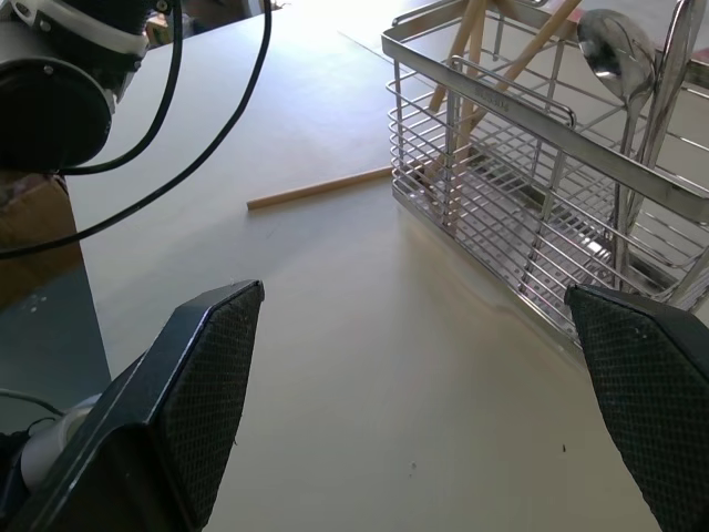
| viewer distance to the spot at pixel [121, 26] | 9.3 inches |
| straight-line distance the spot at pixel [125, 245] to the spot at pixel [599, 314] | 14.7 inches |
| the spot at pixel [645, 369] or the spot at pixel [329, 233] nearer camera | the spot at pixel [645, 369] |
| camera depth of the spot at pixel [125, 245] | 14.6 inches |
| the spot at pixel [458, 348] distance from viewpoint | 10.7 inches |
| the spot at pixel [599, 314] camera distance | 3.5 inches |
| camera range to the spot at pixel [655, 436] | 2.8 inches |
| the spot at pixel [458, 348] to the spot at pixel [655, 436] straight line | 8.0 inches |
